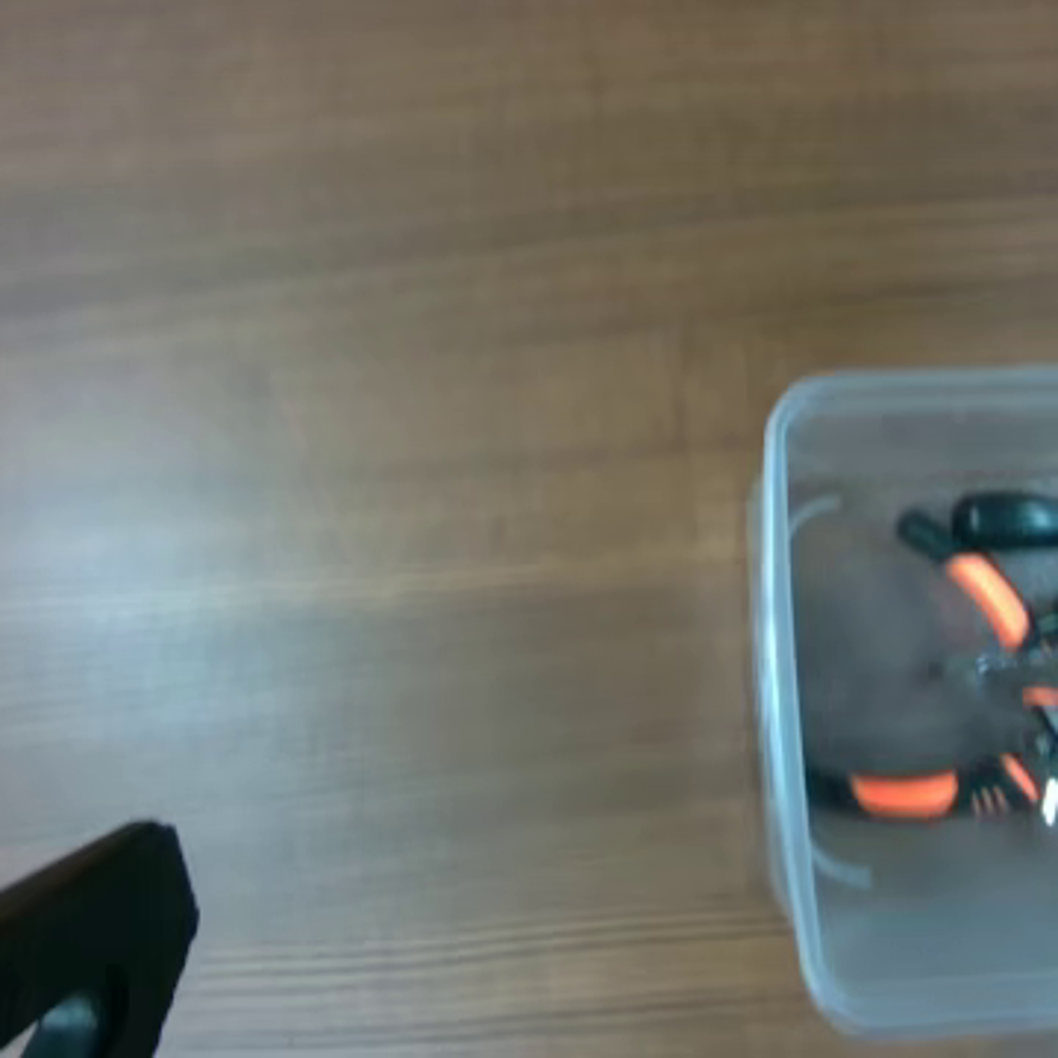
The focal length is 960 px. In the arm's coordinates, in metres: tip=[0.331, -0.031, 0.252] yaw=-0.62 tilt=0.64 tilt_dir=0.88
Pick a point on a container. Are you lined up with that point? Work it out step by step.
Container: at (780, 706)
Where the gripper would land if lowered straight down: (606, 752)
Gap right in the picture ≈ 0.047 m
Gap up in the picture ≈ 0.016 m
Picture right, in the arm's axes = (cos(yaw), sin(yaw)) = (cos(-0.62), sin(-0.62)) = (0.814, -0.581)
Picture up, in the arm's axes = (-sin(yaw), cos(yaw)) = (0.581, 0.814)
Move = gap right × picture right + gap up × picture up = 0.047 × (0.814, -0.581) + 0.016 × (0.581, 0.814) = (0.048, -0.014) m
Target = tip + move = (0.331, -0.031) + (0.048, -0.014) = (0.379, -0.045) m
Length of the move = √(0.048² + (-0.014)²) = 0.050 m
Lined up (within 0.02 m)? 0.050 ≥ 0.02, so no
